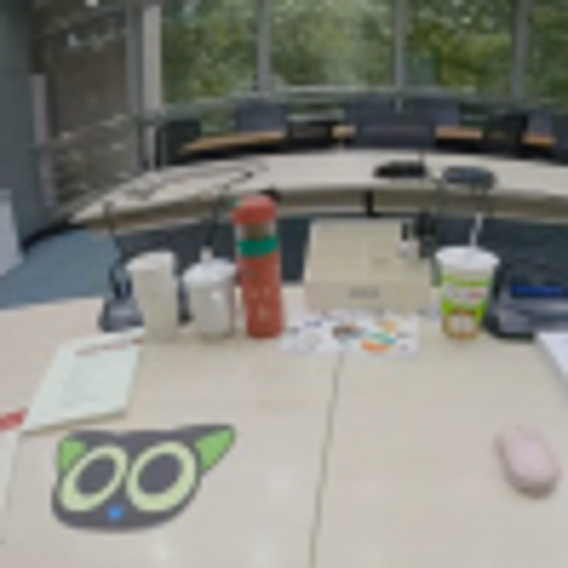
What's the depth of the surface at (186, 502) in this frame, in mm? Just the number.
496
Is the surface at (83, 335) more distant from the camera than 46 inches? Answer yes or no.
No
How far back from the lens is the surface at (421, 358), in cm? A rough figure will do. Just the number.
71
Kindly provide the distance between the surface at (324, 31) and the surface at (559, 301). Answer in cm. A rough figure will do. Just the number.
490
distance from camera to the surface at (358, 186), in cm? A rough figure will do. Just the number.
187
